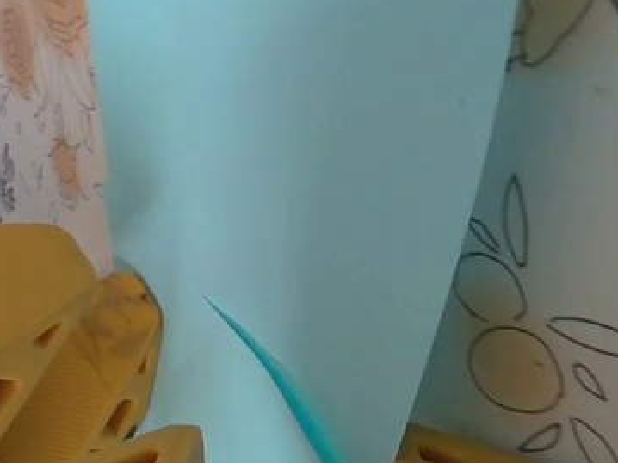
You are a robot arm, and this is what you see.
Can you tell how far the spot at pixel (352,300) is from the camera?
Roughly 3.7in.
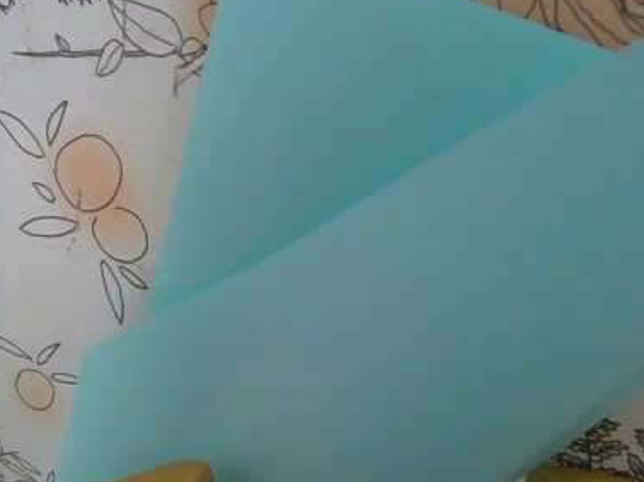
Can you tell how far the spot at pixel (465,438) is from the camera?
Roughly 3.3in.
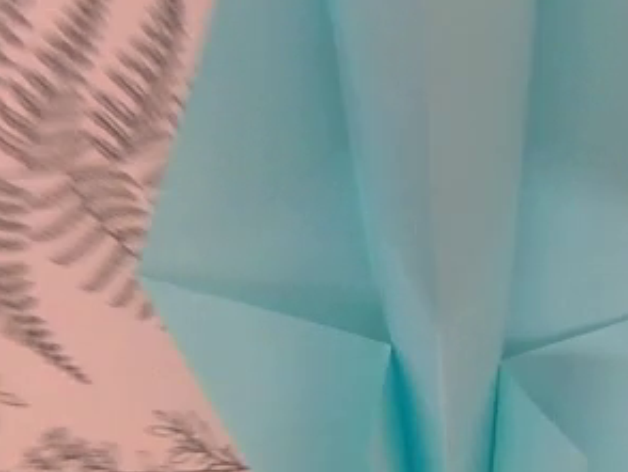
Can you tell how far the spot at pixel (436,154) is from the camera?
Roughly 6.5in.
